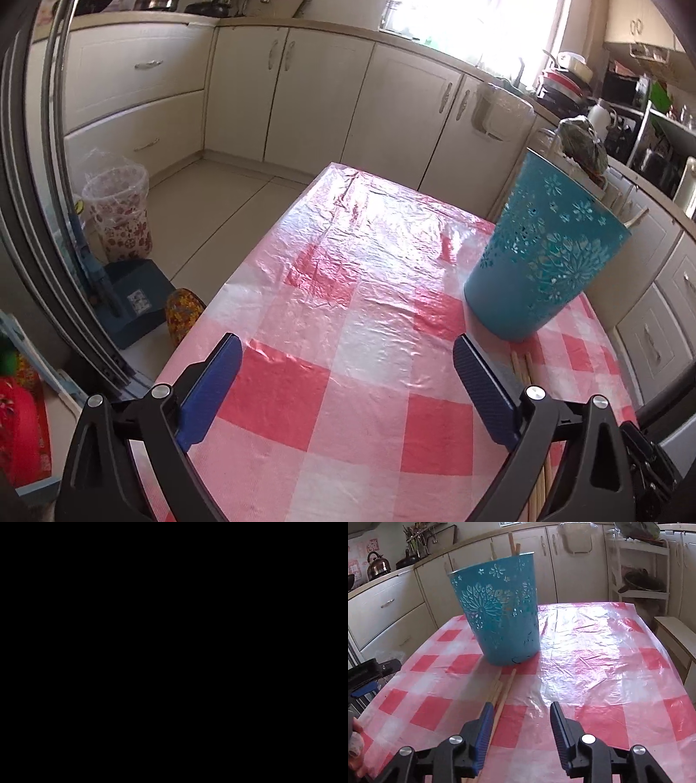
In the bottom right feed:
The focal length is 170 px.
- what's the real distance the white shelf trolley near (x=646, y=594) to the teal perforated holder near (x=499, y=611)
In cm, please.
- 95.3 cm.
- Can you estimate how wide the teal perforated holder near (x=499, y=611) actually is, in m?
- 0.104 m.
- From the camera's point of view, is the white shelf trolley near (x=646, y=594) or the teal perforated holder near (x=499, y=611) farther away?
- The white shelf trolley.
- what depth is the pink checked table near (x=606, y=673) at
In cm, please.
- 21.0 cm.
